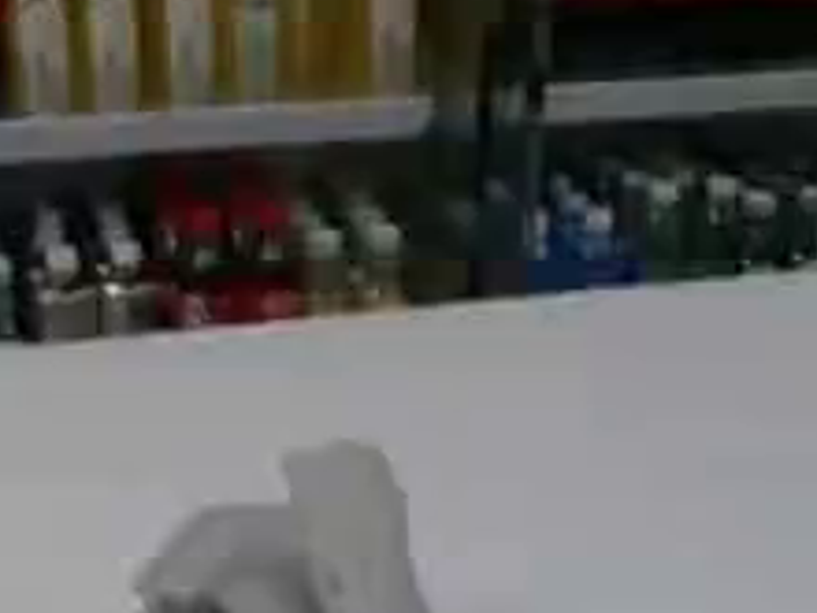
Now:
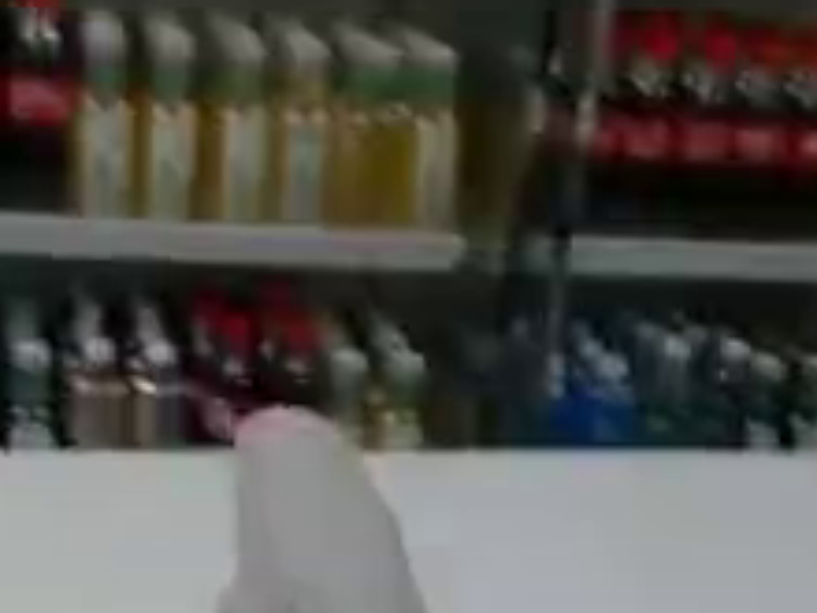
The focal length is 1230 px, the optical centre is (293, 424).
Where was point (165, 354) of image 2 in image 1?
[131, 254]
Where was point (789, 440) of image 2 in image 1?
[788, 265]
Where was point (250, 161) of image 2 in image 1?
[197, 40]
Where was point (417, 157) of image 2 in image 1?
[373, 17]
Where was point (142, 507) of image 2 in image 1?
[92, 398]
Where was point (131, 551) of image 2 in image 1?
[81, 446]
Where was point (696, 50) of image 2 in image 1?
out of view
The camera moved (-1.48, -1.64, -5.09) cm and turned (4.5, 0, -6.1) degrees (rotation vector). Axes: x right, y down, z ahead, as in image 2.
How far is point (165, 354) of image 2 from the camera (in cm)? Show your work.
Same point in image 1: (131, 254)
Lens distortion: small
Corrected for the turn = (131, 254) rotated by (-4.5, 0, 6.1) degrees = (146, 335)
Shift in x = 146 - 165 = -19 px
Pixels from centre = 146 - 293 = -147 px
Depth = (focal length * move right - pixels from centre * move ahead) / shift = (1230 * (-1.48) - (-147) * (-5.09)) / (-19) = (-1820.4 - 748.23) / (-19) = -2568.63 / (-19) = 135.2 cm
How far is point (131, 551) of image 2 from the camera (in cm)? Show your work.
Same point in image 1: (81, 446)
Lens distortion: small
Corrected for the turn = (81, 446) rotated by (-4.5, 0, 6.1) degrees = (74, 520)
Shift in x = 74 - 131 = -57 px
Pixels from centre = 74 - 293 = -219 px
Depth = (focal length * move right - pixels from centre * move ahead) / shift = (1230 * (-1.48) - (-219) * (-5.09)) / (-57) = (-1820.4 - 1114.71) / (-57) = -2935.11 / (-57) = 51.5 cm
